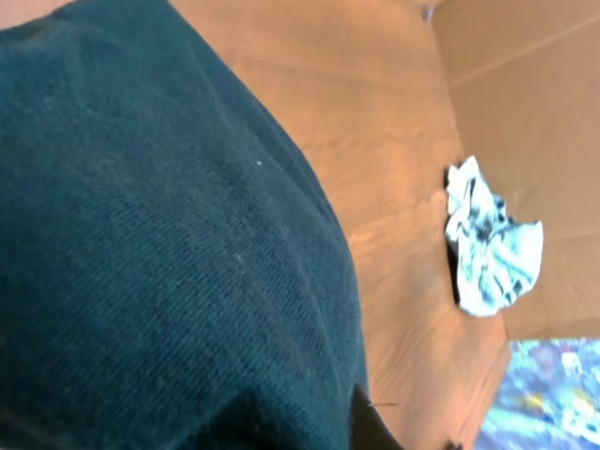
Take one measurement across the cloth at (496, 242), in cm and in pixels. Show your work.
Physical span ≈ 26.6 cm
Endpoints: (483, 177), (509, 306)
Apparent span = sqrt((509 - 483)^2 + (306 - 177)^2) = 132 px
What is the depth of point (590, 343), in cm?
84.7
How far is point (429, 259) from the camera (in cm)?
68.1
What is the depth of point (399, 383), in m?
0.55
